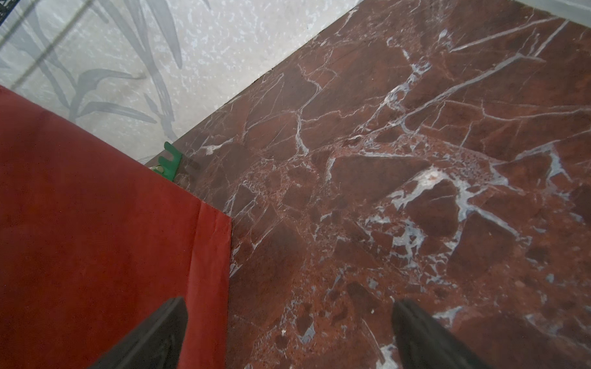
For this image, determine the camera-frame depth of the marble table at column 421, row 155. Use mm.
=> 220
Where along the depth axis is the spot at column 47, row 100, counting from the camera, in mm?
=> 392
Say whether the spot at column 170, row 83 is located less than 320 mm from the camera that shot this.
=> no
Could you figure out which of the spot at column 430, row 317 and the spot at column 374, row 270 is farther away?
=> spot at column 374, row 270
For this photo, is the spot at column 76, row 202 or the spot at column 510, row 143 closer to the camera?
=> spot at column 76, row 202
